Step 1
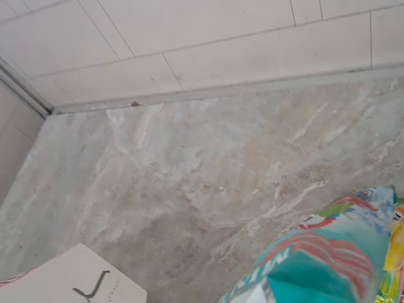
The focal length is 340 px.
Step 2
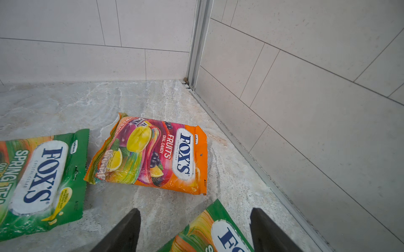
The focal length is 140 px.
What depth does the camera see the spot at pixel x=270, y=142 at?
~0.311 m.
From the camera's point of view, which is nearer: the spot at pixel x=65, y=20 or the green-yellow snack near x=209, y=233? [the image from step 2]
The green-yellow snack near x=209, y=233.
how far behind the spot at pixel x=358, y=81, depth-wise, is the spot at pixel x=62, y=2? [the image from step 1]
~0.111 m.
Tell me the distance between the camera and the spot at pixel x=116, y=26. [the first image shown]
~0.615 m.
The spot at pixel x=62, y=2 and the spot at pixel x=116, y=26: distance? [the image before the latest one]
~0.092 m.
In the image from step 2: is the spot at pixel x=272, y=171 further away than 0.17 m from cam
Yep.
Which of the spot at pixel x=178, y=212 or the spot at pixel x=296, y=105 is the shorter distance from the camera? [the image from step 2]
The spot at pixel x=178, y=212.
